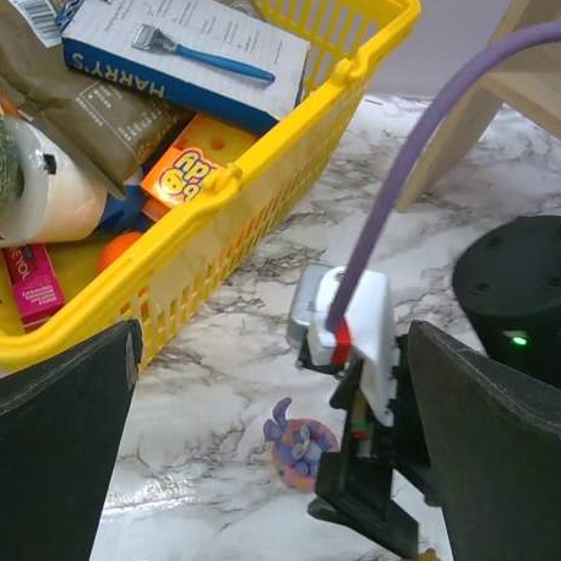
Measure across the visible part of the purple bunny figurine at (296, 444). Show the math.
Real span ≈ 5.2 cm
Edge pixels: (279, 473), (311, 421)
Apparent span = sqrt((311 - 279)^2 + (473 - 421)^2) = 61 px
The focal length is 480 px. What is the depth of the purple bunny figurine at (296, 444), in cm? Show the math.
Depth = focal length * real span / apparent span = 480 * 5.2 / 61 = 40.9 cm
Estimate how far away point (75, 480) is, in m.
0.106
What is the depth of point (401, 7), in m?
0.436
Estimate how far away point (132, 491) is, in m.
0.401
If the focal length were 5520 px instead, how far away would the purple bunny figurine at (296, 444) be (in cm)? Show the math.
Depth = focal length * real span / apparent span = 5520 * 5.2 / 61 = 470.6 cm
